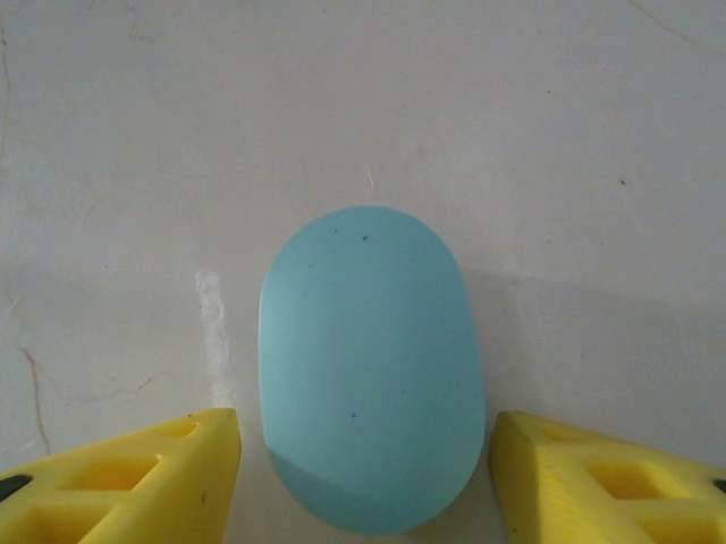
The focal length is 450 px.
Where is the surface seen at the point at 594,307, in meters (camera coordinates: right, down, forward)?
(0.052, 0.008, 0.099)

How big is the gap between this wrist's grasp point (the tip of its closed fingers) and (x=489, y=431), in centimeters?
2.6

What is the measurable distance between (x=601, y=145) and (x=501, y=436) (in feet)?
0.247

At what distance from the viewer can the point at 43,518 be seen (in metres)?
0.058

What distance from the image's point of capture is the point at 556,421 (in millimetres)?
84

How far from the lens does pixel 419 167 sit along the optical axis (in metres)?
0.117

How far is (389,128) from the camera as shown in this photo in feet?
0.402

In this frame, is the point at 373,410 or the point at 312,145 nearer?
the point at 373,410

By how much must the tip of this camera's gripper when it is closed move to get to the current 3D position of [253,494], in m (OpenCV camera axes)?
(-0.025, 0.016, 0.005)

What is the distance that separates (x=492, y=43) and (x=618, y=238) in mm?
66

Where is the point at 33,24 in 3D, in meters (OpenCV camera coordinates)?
(-0.120, -0.091, 0.162)

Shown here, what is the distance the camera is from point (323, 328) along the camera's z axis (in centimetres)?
7.9

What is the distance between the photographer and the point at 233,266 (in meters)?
0.117

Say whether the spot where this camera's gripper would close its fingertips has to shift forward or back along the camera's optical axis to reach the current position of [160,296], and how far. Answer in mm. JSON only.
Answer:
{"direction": "forward", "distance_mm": 24}

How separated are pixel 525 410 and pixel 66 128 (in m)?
0.159

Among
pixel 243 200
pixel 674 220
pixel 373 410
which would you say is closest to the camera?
pixel 373 410

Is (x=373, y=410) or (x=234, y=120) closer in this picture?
(x=373, y=410)

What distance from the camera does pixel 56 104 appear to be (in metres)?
0.148

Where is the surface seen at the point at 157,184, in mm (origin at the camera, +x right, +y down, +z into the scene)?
(-60, -26, 130)

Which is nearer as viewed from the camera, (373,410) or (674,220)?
(373,410)

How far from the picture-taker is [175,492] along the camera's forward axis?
6.4 cm

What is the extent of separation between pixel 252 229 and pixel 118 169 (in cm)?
5.1

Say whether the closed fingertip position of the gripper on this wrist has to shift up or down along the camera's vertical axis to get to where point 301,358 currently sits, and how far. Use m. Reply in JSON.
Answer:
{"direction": "up", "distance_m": 0.018}

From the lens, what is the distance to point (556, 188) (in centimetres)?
10.9

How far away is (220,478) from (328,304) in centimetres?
3.9

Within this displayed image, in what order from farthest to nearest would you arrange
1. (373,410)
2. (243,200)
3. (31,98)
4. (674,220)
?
(31,98) > (243,200) > (674,220) > (373,410)

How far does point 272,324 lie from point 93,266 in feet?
0.242
